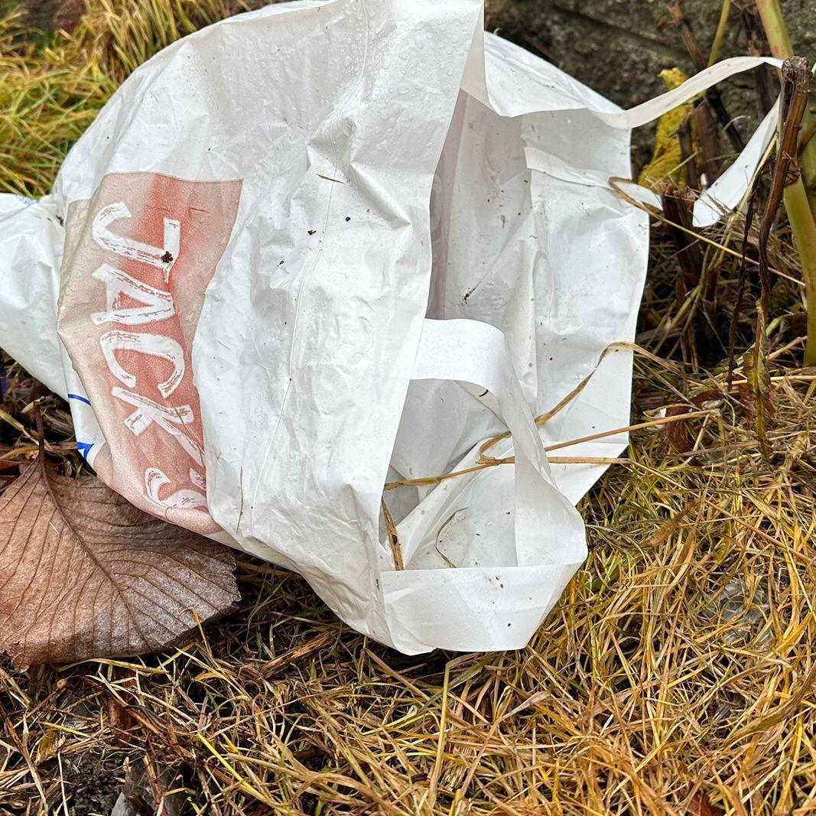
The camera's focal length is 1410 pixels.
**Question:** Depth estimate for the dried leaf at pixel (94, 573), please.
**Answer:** 72.0 centimeters

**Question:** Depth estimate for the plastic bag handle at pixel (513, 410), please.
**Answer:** 66.2 centimeters

